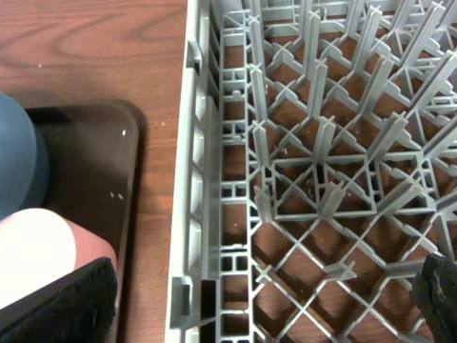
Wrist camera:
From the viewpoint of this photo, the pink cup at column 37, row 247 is 216 mm away.
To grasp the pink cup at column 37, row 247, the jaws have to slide left.
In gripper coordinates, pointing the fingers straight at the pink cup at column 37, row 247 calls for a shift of 159 mm to the left and 68 mm down.
